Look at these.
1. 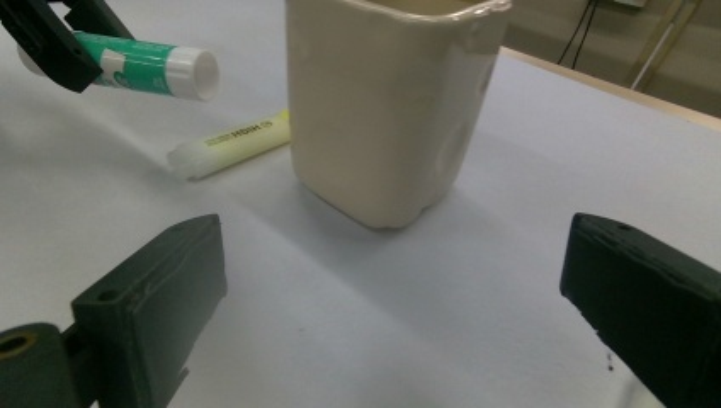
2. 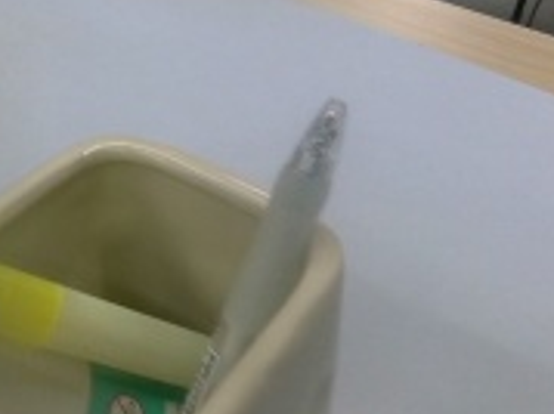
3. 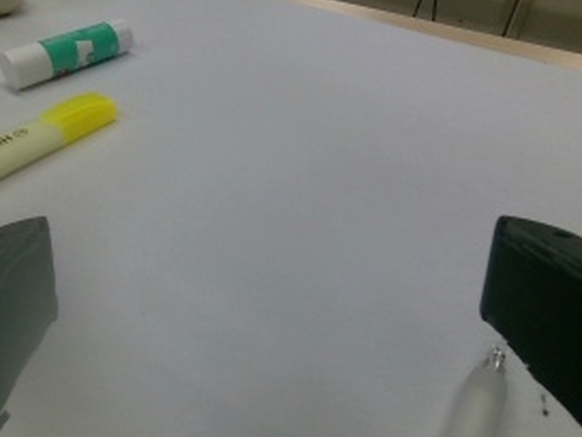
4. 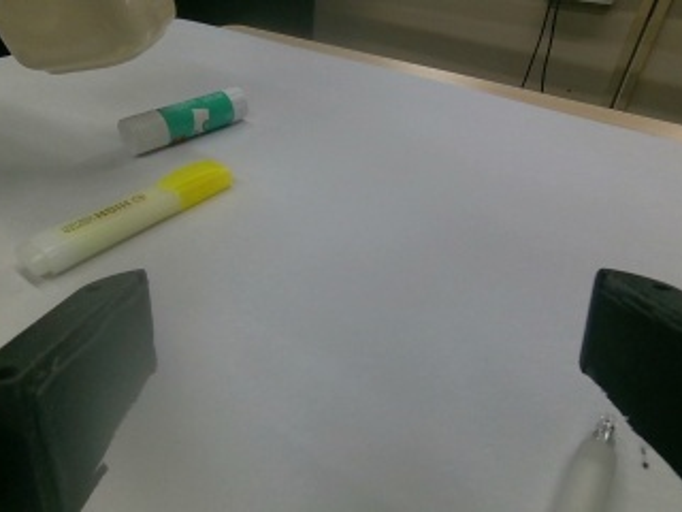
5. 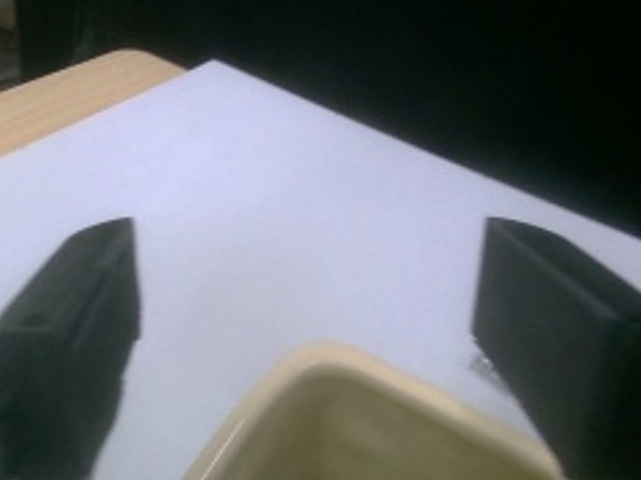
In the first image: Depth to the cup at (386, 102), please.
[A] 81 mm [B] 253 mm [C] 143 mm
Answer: [C]
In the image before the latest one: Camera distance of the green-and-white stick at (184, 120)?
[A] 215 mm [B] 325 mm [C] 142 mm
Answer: [B]
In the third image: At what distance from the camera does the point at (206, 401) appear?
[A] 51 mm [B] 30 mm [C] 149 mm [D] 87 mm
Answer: [C]
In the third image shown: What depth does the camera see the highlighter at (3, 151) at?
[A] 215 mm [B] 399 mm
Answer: [A]
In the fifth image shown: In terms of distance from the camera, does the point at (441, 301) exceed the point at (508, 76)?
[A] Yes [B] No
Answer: [B]
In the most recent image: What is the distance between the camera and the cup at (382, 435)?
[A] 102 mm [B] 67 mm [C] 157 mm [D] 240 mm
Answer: [C]
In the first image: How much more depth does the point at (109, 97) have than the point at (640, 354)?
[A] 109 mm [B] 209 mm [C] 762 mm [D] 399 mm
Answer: [B]
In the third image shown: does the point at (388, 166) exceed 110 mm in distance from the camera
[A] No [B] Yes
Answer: [B]
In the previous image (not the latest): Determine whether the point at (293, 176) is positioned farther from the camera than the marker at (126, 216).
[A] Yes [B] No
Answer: [A]
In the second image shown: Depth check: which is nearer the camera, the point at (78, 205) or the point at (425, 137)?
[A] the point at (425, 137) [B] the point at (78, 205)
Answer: [B]
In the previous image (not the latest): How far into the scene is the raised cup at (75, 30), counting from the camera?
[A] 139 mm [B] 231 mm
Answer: [B]
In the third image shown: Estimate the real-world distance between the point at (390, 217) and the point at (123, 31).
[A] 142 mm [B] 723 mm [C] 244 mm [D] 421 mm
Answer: [C]
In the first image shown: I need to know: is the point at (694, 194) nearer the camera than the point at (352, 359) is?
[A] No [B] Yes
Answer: [A]
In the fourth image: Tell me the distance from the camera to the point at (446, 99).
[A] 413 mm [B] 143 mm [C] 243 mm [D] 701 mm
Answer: [A]
